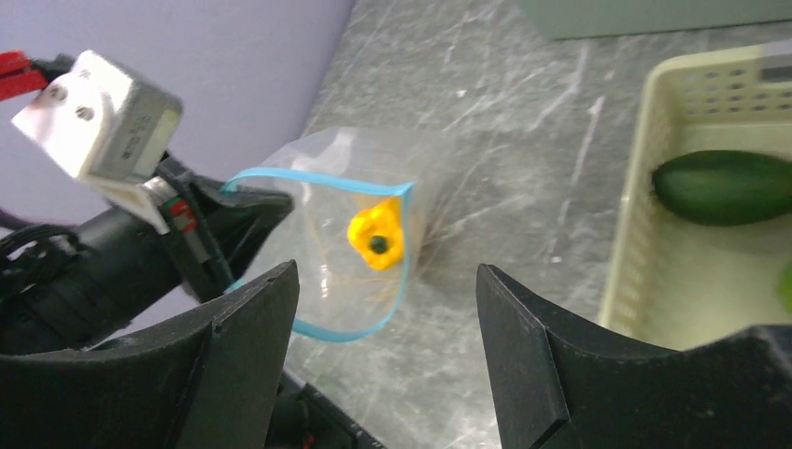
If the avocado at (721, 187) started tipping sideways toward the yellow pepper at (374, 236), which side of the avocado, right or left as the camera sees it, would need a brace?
left
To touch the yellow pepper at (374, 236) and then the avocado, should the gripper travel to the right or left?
right
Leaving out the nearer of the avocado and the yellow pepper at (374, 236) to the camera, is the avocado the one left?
no
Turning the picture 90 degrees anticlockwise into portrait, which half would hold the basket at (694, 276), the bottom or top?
top
